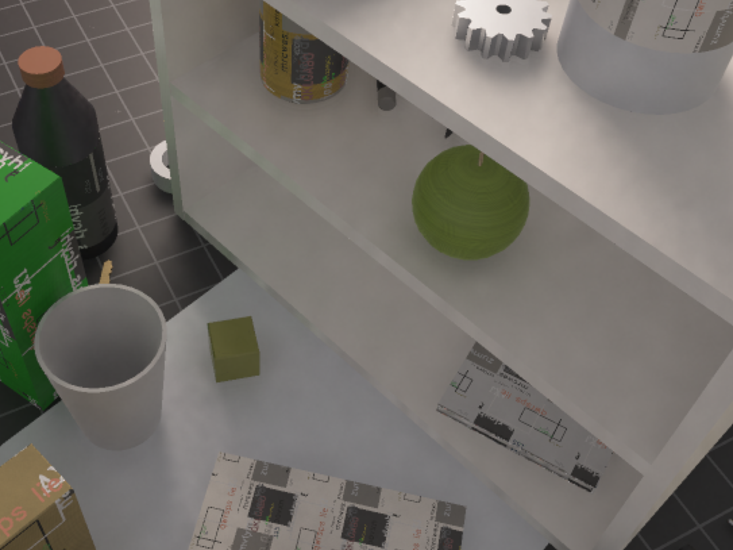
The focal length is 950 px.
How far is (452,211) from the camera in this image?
57.1 centimetres

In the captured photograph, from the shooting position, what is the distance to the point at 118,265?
2.587ft

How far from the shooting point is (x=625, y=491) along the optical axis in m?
0.687

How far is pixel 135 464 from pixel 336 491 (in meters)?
0.147

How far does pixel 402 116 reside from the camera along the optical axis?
2.284 ft

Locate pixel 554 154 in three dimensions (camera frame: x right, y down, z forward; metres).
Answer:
(0.093, -0.060, 0.478)

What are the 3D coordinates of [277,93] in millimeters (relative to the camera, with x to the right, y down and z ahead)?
(-65, -131, 688)

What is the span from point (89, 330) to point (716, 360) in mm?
415

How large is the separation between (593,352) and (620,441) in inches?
2.34

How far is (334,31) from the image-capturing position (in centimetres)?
52.6

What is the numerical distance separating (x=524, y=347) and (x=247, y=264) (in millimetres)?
286

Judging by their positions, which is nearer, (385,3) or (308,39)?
(385,3)

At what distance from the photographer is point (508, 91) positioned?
1.655ft

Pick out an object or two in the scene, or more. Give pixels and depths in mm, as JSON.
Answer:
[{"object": "bottle", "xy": [66, 146], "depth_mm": 688}, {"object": "cube", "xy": [234, 349], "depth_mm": 705}, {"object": "gear", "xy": [501, 20], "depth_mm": 517}]

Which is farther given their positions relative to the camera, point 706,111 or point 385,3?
point 385,3

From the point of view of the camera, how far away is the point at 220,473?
0.665 metres

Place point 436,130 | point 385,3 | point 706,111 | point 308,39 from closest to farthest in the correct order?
point 706,111 < point 385,3 < point 308,39 < point 436,130

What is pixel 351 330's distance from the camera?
29.60 inches
